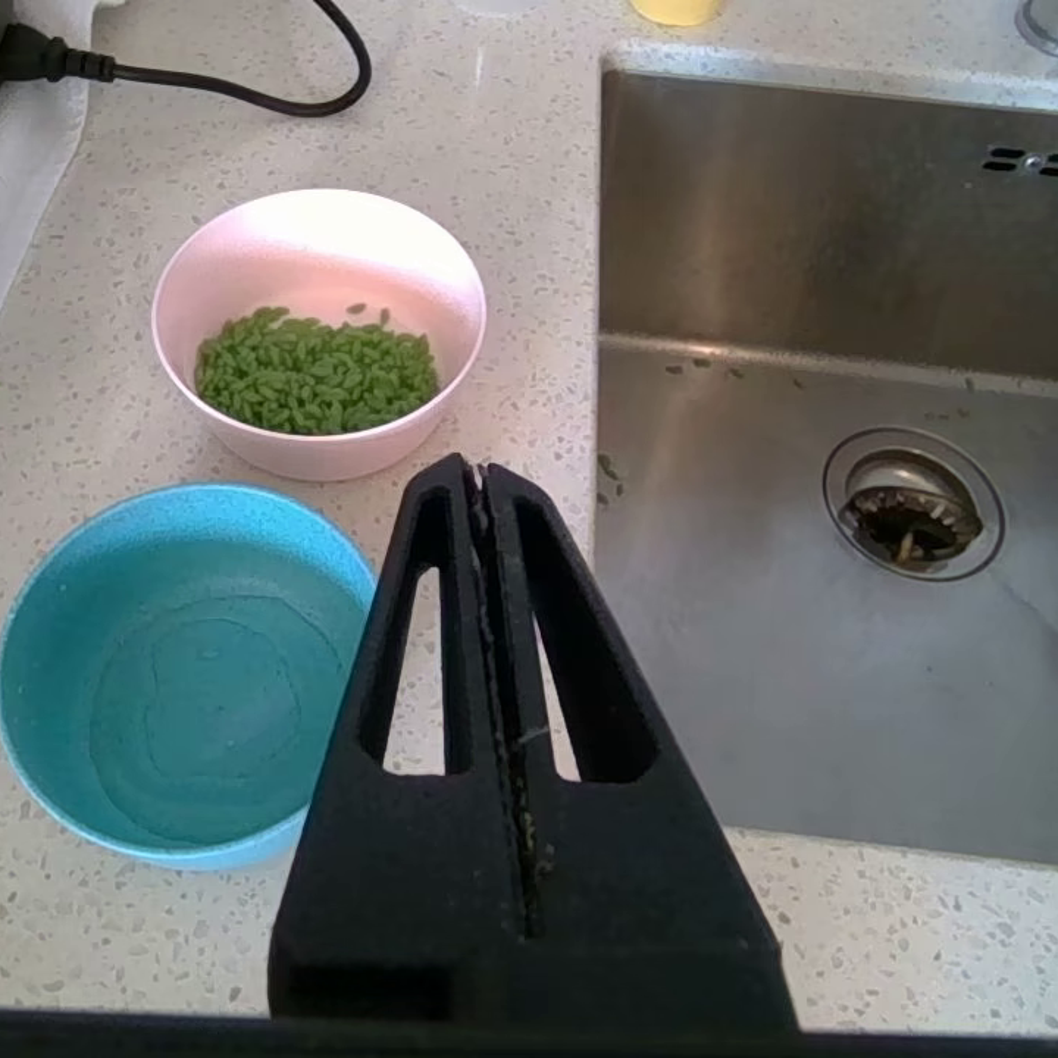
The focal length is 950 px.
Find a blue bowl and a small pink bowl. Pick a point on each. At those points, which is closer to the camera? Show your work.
Blue bowl: pixel (184, 626), depth ≈ 31.1 cm
Small pink bowl: pixel (315, 252), depth ≈ 37.6 cm
Compare the depths: 31.1 < 37.6
Answer: blue bowl
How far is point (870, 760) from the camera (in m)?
0.44
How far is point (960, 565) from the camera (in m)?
0.49
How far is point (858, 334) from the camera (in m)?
0.52
